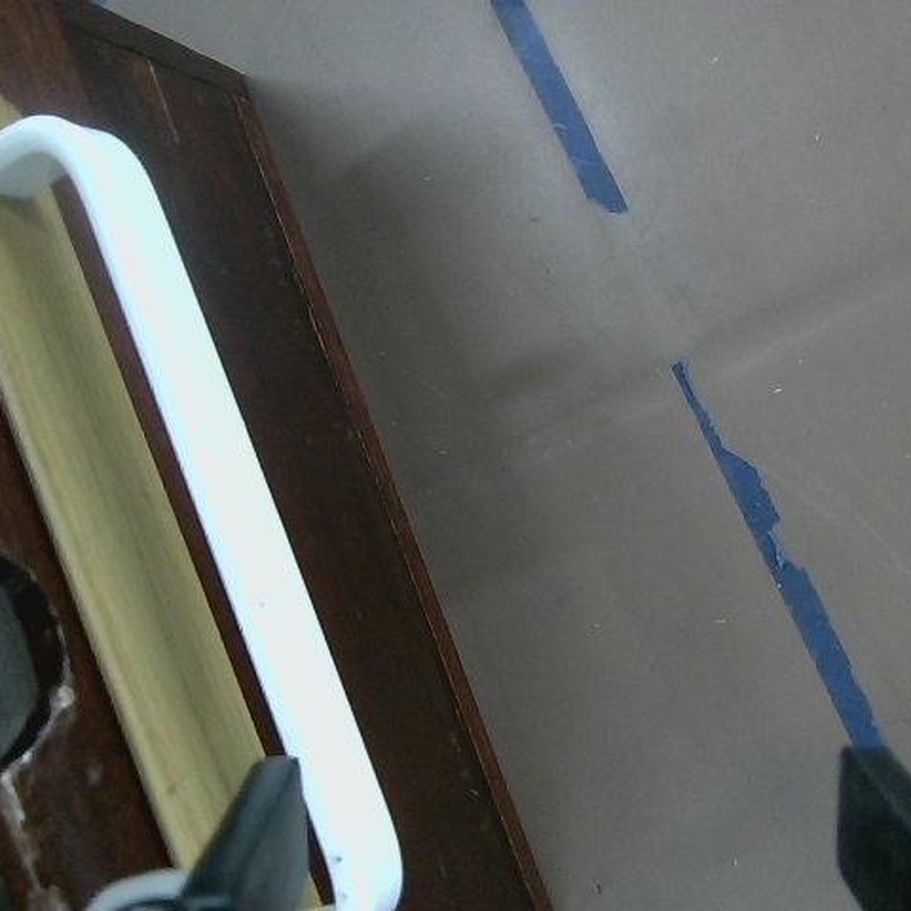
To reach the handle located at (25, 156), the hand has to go left.
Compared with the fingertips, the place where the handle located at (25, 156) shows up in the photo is higher.
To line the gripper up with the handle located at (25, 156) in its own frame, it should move 101 millimetres to the left and 114 millimetres up.
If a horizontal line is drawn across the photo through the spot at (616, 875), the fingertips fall above it.
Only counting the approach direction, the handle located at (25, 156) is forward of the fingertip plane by 16 millimetres.
